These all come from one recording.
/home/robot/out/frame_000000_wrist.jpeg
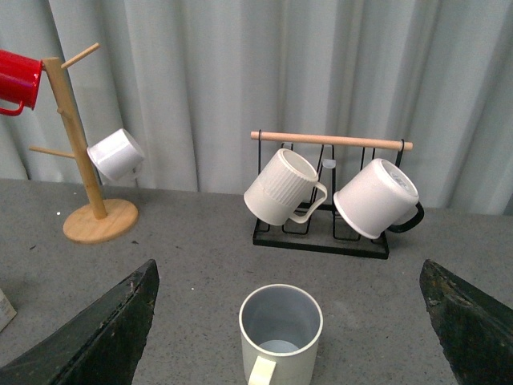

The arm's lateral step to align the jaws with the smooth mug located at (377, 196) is 6 in to the right.
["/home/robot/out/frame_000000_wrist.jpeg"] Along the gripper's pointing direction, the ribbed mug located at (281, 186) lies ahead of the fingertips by 13 in.
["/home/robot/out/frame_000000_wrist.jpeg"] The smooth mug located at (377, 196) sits 17 in from the camera.
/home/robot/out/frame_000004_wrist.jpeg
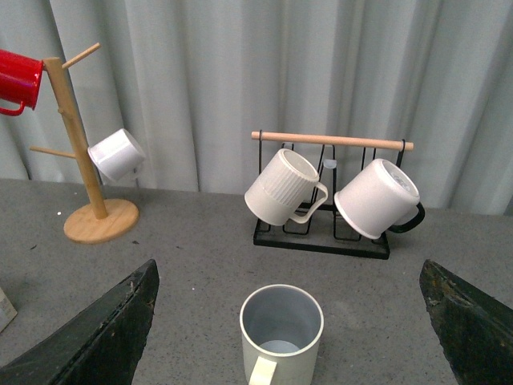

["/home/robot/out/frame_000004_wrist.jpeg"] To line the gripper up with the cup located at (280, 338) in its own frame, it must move 11 in down.
